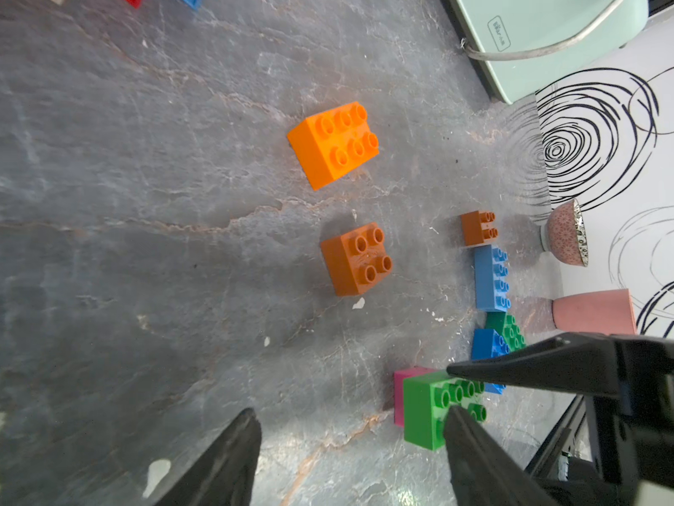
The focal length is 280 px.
Vertical misalignment, gripper frame, to the orange brick @ (x=335, y=142): how much and which way? In centimetres, please. No need to be exact.
Answer: up: 7 cm
